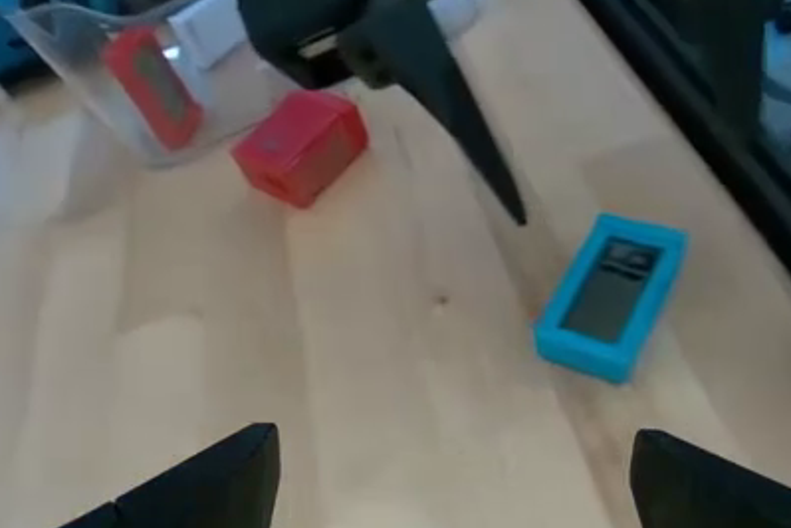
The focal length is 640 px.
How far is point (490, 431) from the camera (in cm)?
23.5
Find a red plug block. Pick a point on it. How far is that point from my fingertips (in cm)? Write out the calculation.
Where the fingertips would meet: at (452, 454), depth ≈ 11.0 cm
Red plug block: at (310, 139), depth ≈ 31.8 cm
Ahead = object depth - fingertip depth = 31.8 - 11.0 = 20.8 cm
Right of the fingertips ≈ -5.1 cm
Down from the fingertips ≈ -11.9 cm
Straight-line distance = √(ahead² + right² + down²) = √(20.8² + (-5.1)² + (-11.9)²) = 24.5 cm
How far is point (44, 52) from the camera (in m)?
0.331
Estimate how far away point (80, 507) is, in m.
0.267
